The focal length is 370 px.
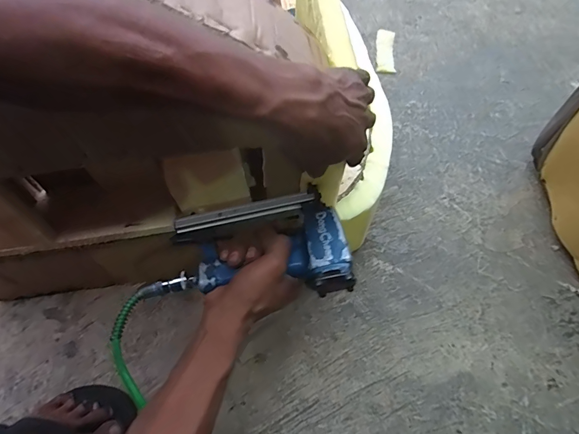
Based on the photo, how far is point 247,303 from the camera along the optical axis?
374 mm

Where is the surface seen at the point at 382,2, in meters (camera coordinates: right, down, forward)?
(0.270, -0.620, 1.075)

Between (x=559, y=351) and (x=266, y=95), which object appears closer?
(x=266, y=95)

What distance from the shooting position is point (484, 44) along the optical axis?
0.97 m

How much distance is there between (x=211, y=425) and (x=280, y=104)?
0.959 feet

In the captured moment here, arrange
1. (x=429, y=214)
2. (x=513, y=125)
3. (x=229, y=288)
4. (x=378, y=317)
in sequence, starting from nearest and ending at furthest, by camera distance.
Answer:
(x=229, y=288) < (x=378, y=317) < (x=429, y=214) < (x=513, y=125)

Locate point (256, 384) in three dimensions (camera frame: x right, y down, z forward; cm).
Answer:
(-5.2, 26.2, 58.1)

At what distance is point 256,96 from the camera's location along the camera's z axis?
0.850ft

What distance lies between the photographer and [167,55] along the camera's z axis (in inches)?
8.67

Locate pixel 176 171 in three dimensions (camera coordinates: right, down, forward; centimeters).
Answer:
(-13.1, -5.3, 43.2)

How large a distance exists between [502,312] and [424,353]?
152mm

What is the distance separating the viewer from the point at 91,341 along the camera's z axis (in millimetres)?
621

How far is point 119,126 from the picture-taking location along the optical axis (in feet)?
1.14

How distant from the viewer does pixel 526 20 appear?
1.02 meters

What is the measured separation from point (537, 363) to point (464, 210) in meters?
0.28

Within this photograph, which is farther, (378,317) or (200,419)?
(378,317)

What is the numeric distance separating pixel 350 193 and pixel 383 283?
18.7cm

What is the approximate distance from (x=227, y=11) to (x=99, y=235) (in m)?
0.37

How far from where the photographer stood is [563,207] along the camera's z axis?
0.65 m

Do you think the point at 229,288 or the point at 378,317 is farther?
the point at 378,317

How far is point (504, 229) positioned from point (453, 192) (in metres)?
0.11

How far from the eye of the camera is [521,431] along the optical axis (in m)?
0.54

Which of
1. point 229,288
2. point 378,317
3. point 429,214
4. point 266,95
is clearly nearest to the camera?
point 266,95
